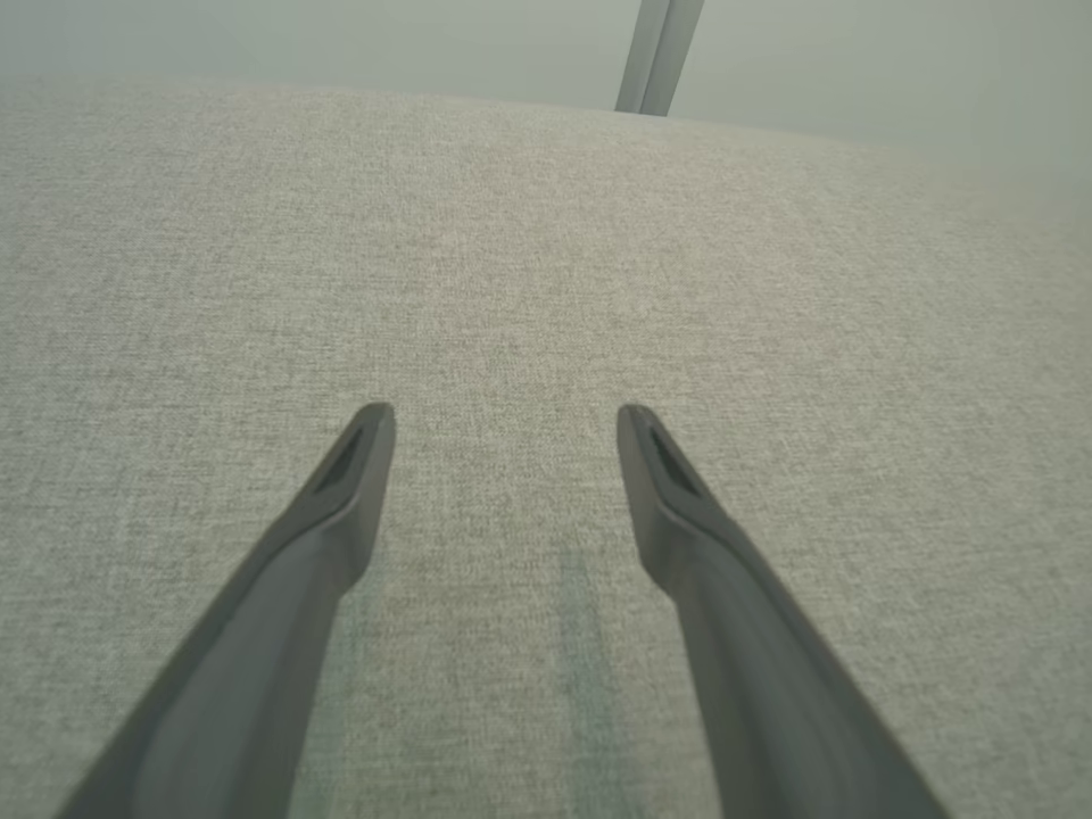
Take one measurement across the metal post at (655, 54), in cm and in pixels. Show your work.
Physical span ≈ 6.6 cm
Endpoints: (629, 48), (685, 62)
Span in pixels = √((685 − 629)² + (62 − 48)²) = 58 px
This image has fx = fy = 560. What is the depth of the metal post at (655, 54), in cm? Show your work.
Depth = focal length × physical span / span in pixels = 560 × 6.6 / 58 = 63.7 cm
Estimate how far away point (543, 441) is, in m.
0.150
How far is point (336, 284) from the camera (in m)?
0.182
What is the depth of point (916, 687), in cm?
12.0
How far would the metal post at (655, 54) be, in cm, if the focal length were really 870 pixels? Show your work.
Depth = focal length × physical span / span in pixels = 870 × 6.6 / 58 = 99.0 cm
